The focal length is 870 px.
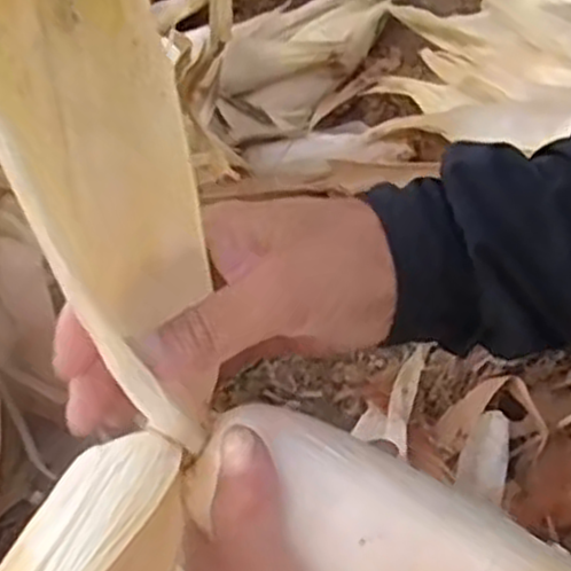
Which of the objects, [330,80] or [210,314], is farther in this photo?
[330,80]

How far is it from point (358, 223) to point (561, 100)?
0.42 m

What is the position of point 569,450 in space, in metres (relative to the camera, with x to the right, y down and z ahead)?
(0.214, 0.124, 0.637)

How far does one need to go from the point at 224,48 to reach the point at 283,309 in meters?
0.50

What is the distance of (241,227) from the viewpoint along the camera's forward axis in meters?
0.30

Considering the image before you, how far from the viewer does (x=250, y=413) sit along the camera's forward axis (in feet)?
1.02

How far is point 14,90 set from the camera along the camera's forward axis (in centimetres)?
26.1

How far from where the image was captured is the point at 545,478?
2.062 ft

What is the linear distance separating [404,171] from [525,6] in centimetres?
15.8

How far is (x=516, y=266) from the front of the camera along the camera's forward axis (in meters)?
0.29

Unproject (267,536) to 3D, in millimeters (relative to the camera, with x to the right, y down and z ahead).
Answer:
(-5, 81, 280)

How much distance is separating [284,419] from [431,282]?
7.2 cm

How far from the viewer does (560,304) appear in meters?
0.30

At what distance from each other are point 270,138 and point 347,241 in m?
0.49

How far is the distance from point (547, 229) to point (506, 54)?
17.41 inches

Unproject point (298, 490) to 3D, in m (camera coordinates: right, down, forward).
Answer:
(0.005, 0.070, 0.293)

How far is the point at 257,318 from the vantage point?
0.926 ft

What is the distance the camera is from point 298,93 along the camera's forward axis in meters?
0.78

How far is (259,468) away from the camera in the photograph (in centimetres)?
28.8
